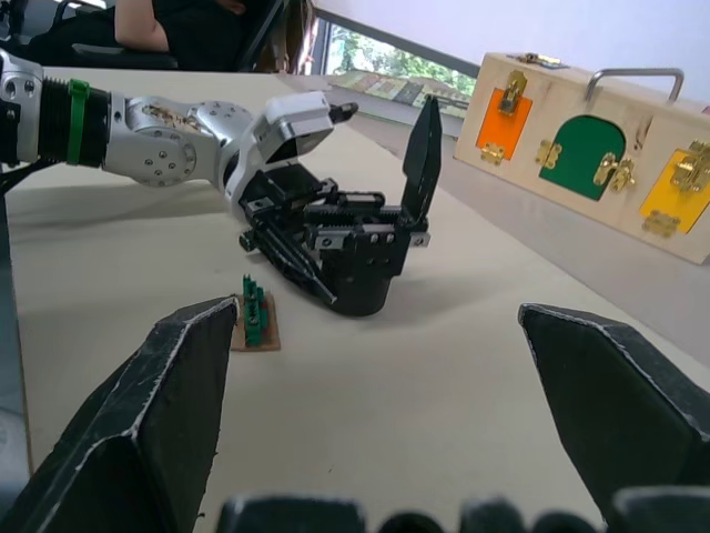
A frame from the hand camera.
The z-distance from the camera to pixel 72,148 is 29 centimeters.
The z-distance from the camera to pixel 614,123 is 44 centimeters.
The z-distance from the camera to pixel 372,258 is 26 centimeters.
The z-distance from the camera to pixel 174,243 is 31 centimeters.
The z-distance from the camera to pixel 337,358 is 25 centimeters.
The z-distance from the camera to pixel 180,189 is 38 centimeters.
